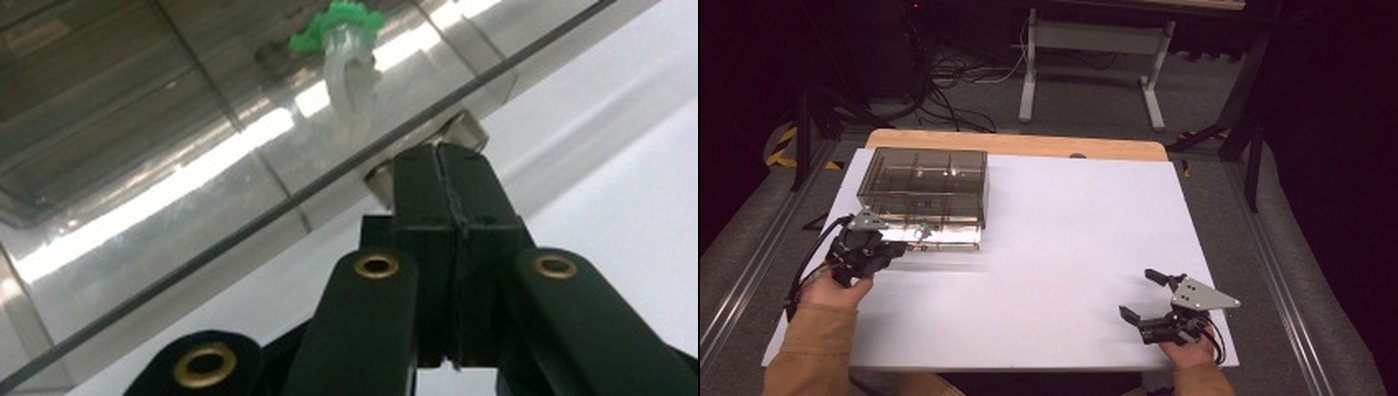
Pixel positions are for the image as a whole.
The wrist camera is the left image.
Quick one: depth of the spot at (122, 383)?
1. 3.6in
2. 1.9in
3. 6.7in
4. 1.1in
3
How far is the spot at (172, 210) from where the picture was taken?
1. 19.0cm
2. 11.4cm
1
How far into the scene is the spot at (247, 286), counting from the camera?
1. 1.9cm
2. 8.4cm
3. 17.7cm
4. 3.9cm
3
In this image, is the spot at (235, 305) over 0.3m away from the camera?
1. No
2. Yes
1
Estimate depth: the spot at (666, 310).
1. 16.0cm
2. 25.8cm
1
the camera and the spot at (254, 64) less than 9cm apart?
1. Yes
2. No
2
